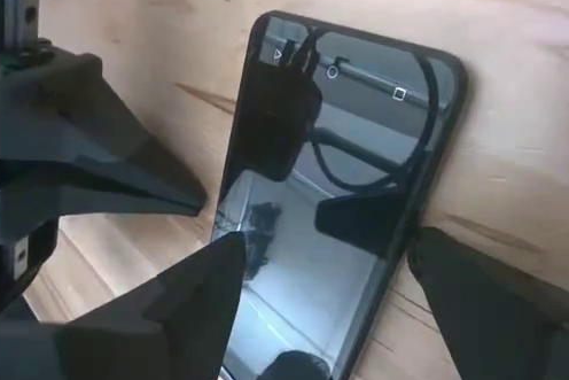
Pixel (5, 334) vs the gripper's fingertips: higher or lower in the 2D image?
Lower
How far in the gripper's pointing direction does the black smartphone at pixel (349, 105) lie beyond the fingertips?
1.3 centimeters
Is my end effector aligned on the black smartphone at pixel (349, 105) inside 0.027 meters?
No
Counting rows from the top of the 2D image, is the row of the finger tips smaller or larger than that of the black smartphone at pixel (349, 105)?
Larger
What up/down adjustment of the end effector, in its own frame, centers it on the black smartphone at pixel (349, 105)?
Up by 3.8 centimeters
